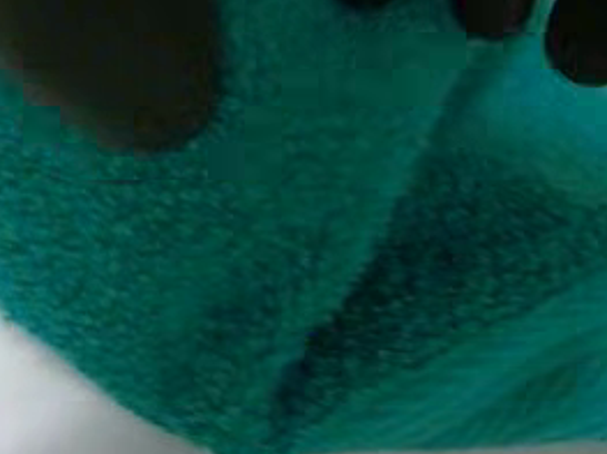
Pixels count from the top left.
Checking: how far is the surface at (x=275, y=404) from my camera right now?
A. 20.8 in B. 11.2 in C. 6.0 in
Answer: C.
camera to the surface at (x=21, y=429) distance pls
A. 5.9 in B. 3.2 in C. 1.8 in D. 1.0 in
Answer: A.
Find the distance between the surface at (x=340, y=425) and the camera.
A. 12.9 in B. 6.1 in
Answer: B.
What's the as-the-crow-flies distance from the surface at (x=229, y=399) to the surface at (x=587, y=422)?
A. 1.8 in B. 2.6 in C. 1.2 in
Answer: B.
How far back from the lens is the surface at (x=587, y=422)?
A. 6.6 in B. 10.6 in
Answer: A.
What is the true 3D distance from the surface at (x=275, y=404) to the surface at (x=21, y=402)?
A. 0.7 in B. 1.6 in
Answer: B.
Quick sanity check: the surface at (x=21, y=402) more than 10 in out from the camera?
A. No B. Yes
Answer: A.
